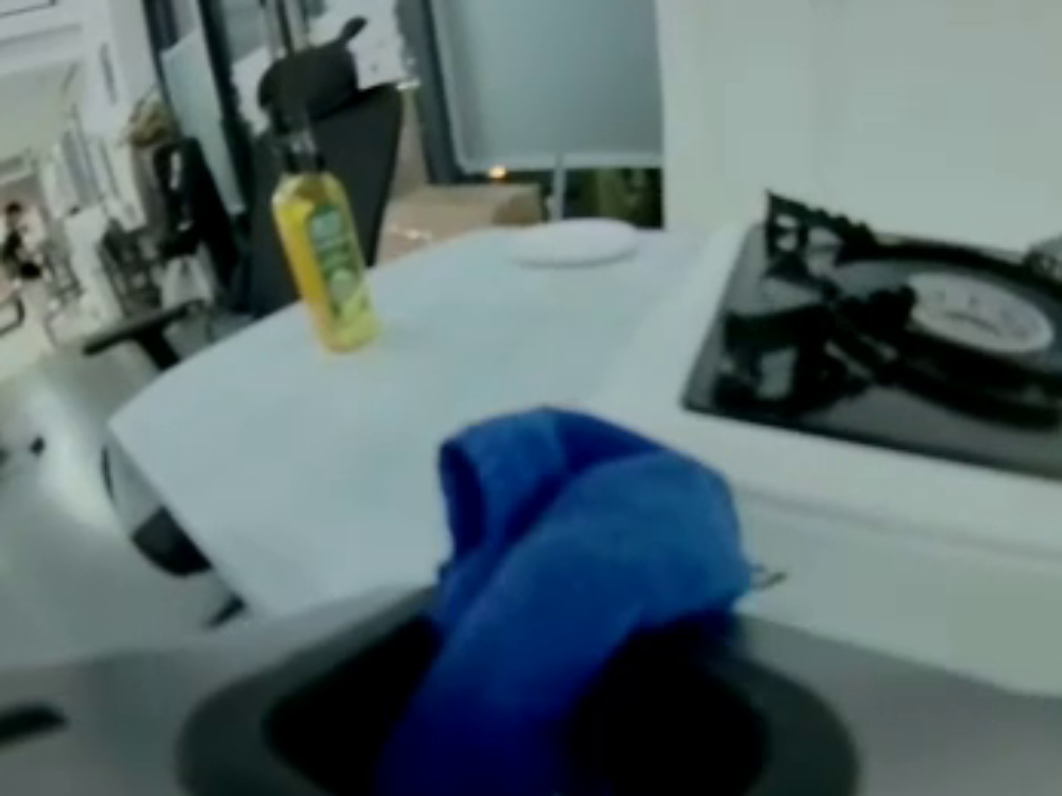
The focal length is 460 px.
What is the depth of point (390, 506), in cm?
21.7
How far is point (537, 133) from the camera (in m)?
1.576
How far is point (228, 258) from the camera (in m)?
2.923
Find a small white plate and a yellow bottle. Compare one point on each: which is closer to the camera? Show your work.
Small white plate: at (576, 243), depth ~ 54.6 cm
Yellow bottle: at (310, 206), depth ~ 32.5 cm
Compare the depths: 32.5 < 54.6
Closer to the camera: yellow bottle
